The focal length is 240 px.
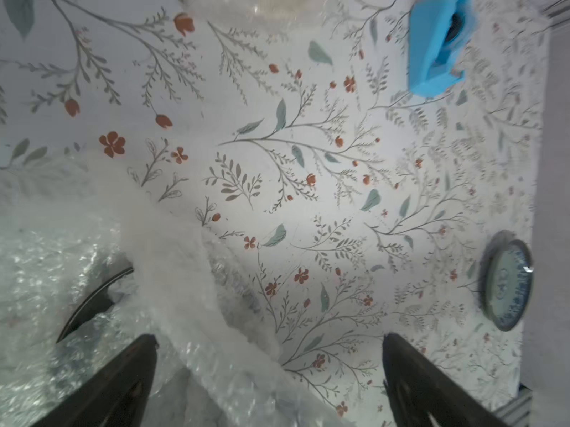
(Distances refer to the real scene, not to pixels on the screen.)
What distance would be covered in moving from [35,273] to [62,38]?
147mm

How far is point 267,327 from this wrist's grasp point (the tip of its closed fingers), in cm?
14.5

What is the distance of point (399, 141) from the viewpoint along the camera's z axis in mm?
290

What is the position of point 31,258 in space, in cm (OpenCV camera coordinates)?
(-16.7, 2.7, 15.4)

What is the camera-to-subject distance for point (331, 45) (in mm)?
240

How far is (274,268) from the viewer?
0.229 meters

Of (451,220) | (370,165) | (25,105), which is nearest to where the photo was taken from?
(25,105)

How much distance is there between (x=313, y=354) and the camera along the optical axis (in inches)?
10.07

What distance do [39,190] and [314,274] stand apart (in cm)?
22.6

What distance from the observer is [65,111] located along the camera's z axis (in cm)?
15.6

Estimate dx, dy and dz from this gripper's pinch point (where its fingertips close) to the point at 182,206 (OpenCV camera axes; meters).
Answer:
(-0.081, -0.055, 0.095)

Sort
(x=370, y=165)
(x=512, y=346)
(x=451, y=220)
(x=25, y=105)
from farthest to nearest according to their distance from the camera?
1. (x=512, y=346)
2. (x=451, y=220)
3. (x=370, y=165)
4. (x=25, y=105)

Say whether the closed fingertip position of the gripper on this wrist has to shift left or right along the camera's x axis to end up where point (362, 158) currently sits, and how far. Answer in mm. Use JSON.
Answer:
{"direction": "right", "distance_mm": 87}

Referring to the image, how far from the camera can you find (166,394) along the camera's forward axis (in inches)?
7.31

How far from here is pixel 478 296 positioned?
39.6 centimetres

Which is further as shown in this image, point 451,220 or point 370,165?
point 451,220

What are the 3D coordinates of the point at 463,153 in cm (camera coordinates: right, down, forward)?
(25.7, -8.1, 34.9)

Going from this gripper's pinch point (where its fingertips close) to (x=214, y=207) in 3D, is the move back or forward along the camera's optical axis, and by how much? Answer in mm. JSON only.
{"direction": "forward", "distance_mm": 106}

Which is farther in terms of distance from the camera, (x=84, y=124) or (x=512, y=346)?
(x=512, y=346)

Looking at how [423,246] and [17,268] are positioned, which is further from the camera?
[423,246]

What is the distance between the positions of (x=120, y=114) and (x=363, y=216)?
0.242 meters

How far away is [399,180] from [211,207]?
0.225 meters

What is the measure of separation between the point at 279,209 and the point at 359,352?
0.191m

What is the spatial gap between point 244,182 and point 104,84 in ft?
0.387

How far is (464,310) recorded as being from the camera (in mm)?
380

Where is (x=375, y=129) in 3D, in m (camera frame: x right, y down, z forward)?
(0.102, -0.090, 0.272)

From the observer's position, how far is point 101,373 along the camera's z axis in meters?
0.065
